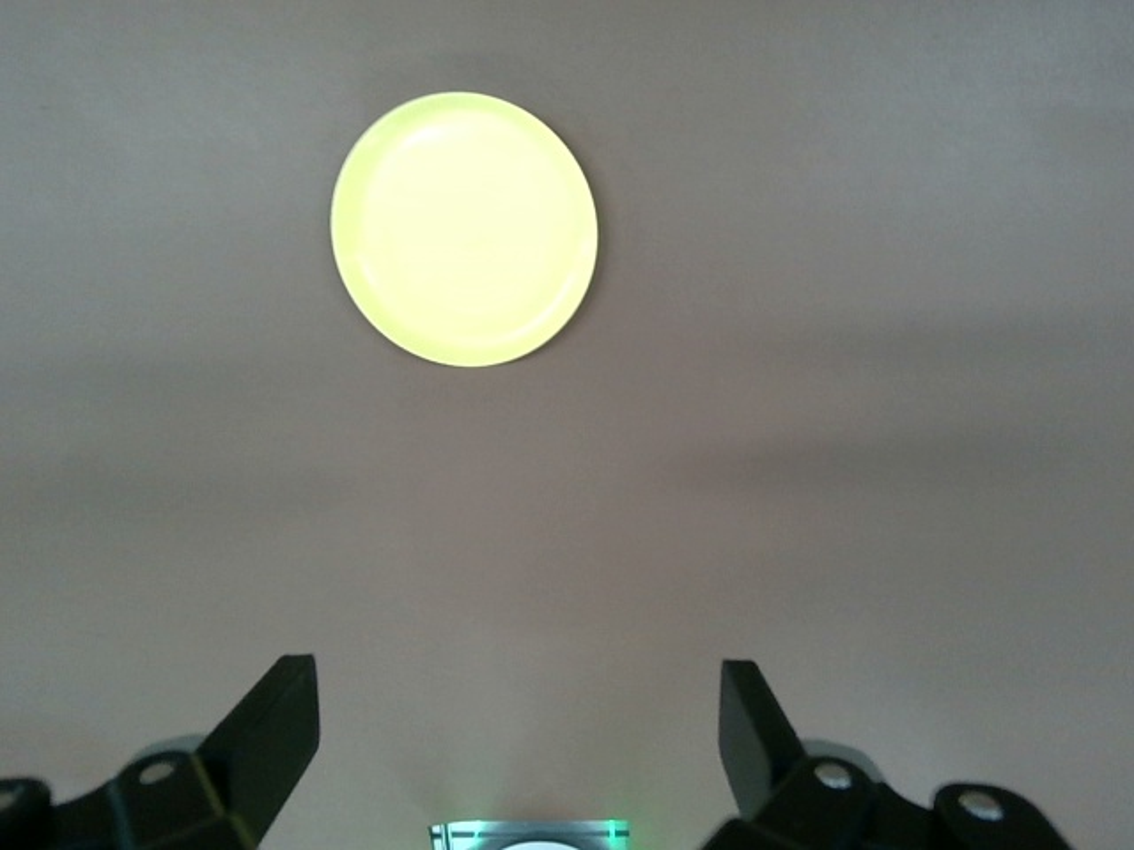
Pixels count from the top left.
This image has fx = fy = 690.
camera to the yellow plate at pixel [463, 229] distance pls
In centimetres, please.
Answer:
48.9 centimetres
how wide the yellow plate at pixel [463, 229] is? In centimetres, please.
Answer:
18.8 centimetres
